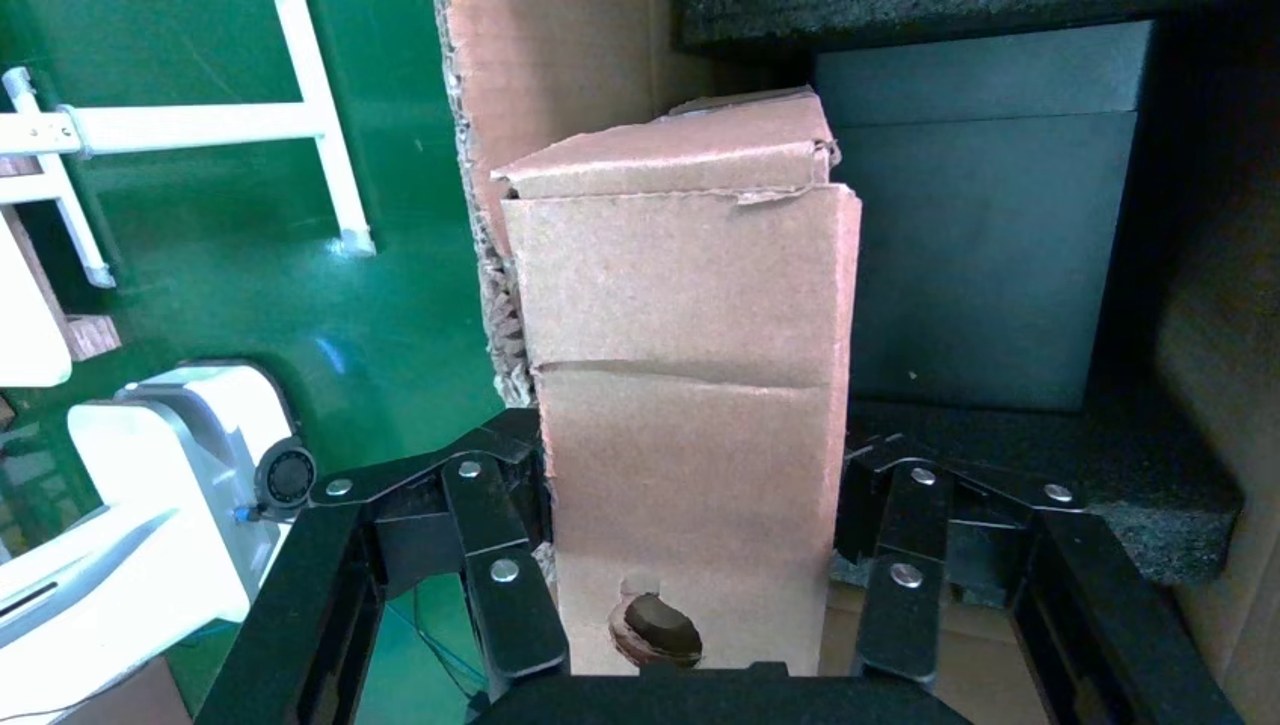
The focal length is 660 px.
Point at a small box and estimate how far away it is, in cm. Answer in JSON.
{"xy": [689, 379], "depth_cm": 12.3}
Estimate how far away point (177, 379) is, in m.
1.657
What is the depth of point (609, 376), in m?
0.128
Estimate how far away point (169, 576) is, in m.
1.509
